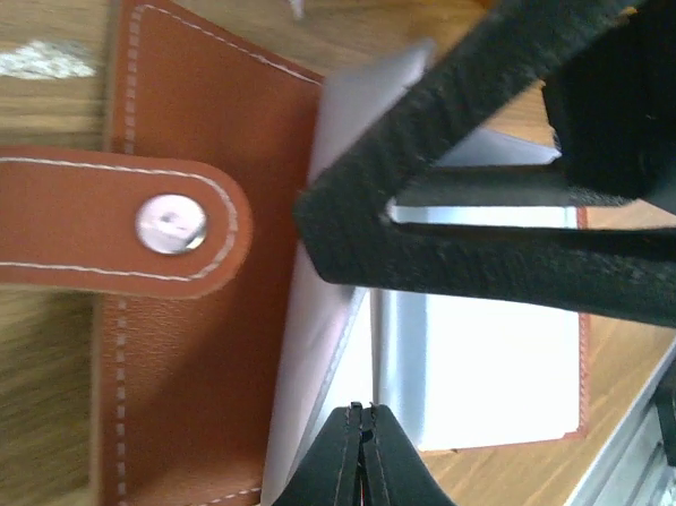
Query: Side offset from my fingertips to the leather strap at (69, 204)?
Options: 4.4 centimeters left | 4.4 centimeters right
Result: 4.4 centimeters left
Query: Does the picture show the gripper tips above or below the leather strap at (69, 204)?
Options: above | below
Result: below
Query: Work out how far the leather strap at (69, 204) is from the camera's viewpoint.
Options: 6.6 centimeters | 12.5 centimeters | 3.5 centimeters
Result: 6.6 centimeters
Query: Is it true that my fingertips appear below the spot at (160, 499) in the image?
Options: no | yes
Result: no
